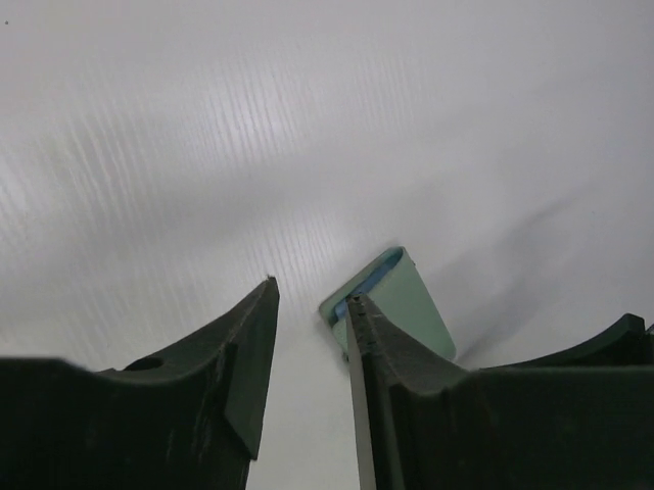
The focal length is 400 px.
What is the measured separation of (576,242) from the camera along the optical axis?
0.421 m

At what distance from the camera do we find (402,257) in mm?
290

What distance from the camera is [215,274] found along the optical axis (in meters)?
0.226

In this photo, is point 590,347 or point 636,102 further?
point 636,102

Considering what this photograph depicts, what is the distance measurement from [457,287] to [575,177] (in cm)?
18.9

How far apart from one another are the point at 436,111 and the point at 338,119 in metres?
0.086

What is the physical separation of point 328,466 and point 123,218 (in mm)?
223

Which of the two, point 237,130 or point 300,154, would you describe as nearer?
point 237,130

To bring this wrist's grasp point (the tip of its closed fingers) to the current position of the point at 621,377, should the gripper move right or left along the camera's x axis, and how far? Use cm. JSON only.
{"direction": "right", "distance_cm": 3.1}

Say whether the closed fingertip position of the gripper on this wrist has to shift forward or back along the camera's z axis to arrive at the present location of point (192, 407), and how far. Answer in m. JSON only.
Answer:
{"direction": "back", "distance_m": 0.091}

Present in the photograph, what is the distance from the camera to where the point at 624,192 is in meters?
0.460

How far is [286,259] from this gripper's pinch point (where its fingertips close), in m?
0.101

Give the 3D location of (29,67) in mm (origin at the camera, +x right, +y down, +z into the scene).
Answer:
(-129, -78, 170)

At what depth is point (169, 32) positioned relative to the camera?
0.194m

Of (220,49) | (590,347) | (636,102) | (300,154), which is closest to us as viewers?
(220,49)

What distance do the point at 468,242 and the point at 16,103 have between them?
0.991ft

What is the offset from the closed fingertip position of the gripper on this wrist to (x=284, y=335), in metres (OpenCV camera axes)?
(-0.022, 0.036, 0.106)

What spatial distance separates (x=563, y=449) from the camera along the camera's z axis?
0.029 metres

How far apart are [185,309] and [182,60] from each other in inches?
5.12

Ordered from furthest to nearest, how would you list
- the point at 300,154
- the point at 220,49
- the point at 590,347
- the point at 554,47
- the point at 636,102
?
the point at 636,102, the point at 554,47, the point at 590,347, the point at 300,154, the point at 220,49

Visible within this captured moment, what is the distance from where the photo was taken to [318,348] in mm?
270

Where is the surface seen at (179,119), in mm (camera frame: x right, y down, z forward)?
(-77, -66, 203)

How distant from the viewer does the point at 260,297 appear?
132 mm

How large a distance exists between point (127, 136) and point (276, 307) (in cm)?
11.9

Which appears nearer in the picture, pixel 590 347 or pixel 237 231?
pixel 237 231

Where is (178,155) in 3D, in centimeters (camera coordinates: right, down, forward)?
(-7.8, -4.9, 20.6)

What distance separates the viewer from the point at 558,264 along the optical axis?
1.341 feet
